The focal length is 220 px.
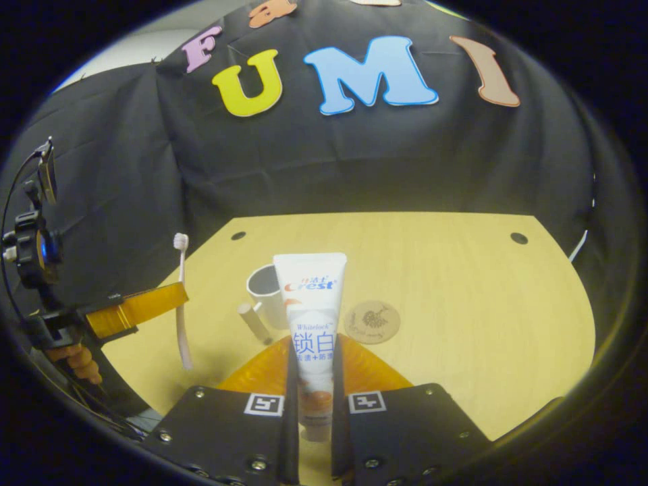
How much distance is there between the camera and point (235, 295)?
417mm

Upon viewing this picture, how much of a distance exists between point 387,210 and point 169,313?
70.3 centimetres

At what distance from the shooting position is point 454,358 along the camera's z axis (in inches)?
8.54

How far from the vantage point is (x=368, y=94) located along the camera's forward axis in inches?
18.41

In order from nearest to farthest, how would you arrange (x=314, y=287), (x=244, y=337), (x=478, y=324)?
1. (x=314, y=287)
2. (x=478, y=324)
3. (x=244, y=337)

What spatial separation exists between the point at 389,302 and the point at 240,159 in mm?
780

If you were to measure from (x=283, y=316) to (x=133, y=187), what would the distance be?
39.07 inches

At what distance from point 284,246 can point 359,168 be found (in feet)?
1.158

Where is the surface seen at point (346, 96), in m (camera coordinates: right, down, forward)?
(0.074, -0.492, 0.503)

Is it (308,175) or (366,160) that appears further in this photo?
(308,175)

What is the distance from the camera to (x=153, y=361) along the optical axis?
263 mm

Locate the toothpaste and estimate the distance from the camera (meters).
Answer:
[310, 317], 0.123 meters

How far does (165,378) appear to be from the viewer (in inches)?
9.08

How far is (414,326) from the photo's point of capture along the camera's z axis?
0.287 meters

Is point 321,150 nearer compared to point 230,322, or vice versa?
point 230,322

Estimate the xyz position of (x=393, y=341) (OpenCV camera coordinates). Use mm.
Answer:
(103, 159, 272)

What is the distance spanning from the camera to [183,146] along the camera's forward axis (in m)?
0.784

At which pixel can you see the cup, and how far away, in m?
(266, 287), 0.333 m

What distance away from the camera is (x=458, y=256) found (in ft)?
1.320
